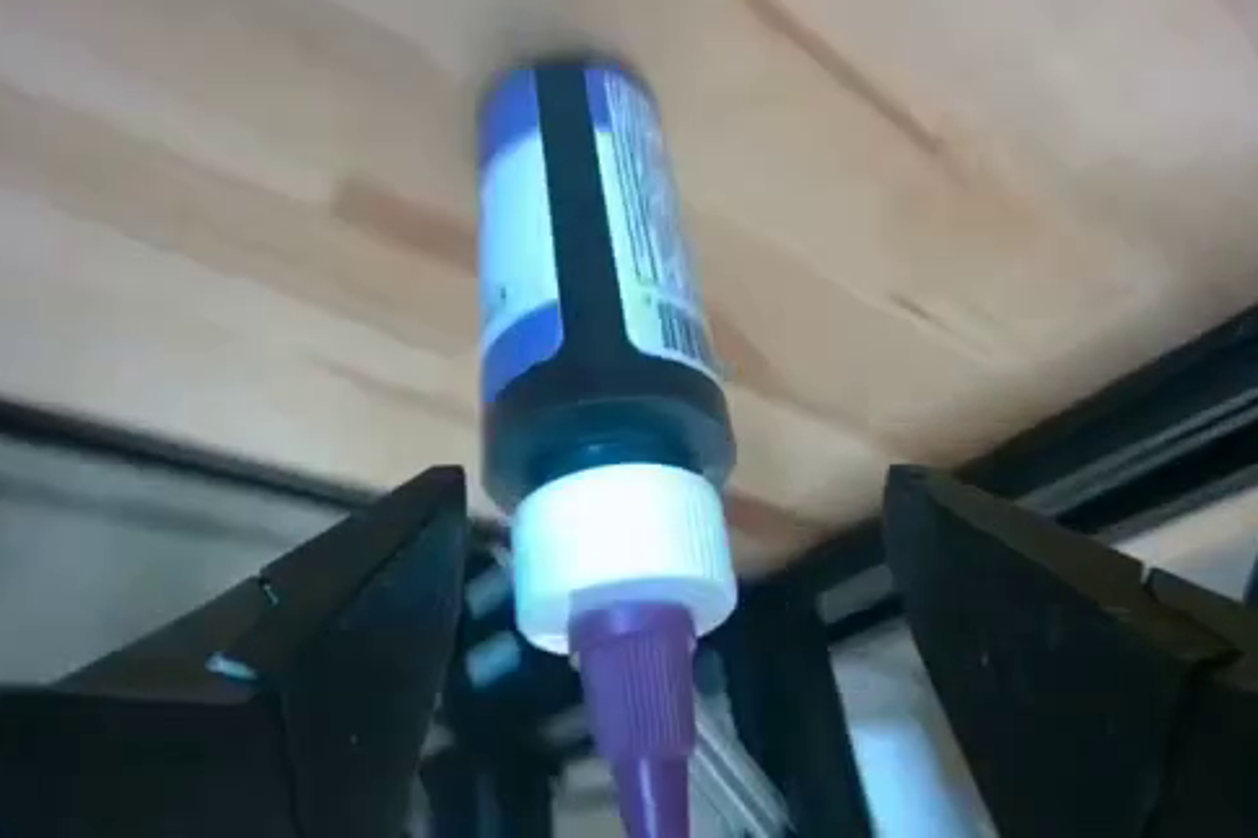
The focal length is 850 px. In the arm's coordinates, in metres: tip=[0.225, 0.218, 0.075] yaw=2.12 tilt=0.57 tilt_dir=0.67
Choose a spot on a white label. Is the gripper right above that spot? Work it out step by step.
White label: at (639, 193)
Going straight down, the gripper lands at: (699, 515)
Offset right in the picture ≈ -0.004 m
Offset up in the picture ≈ 0.012 m
Picture right, in the arm's axes = (cos(yaw), sin(yaw)) = (cos(2.12), sin(2.12)) = (-0.522, 0.853)
Picture up, in the arm's axes = (-sin(yaw), cos(yaw)) = (-0.853, -0.522)
Move = offset right × picture right + offset up × picture up = -0.004 × (-0.522, 0.853) + 0.012 × (-0.853, -0.522) = (-0.008, -0.010) m
Target = tip + move = (0.225, 0.218) + (-0.008, -0.010) = (0.217, 0.208) m
Length of the move = √((-0.008)² + (-0.010)²) = 0.013 m
Lined up (within 0.02 m)? 0.013 < 0.02, so yes
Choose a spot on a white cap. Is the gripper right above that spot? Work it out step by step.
White cap: at (616, 527)
Going straight down, the gripper lands at: (699, 515)
Offset right in the picture ≈ -0.011 m
Offset up in the picture ≈ 0.009 m
Picture right, in the arm's axes = (cos(yaw), sin(yaw)) = (cos(2.12), sin(2.12)) = (-0.522, 0.853)
Picture up, in the arm's axes = (-sin(yaw), cos(yaw)) = (-0.853, -0.522)
Move = offset right × picture right + offset up × picture up = -0.011 × (-0.522, 0.853) + 0.009 × (-0.853, -0.522) = (-0.002, -0.014) m
Target = tip + move = (0.225, 0.218) + (-0.002, -0.014) = (0.223, 0.204) m
Length of the move = √((-0.002)² + (-0.014)²) = 0.014 m
Lined up (within 0.02 m)? 0.014 < 0.02, so yes
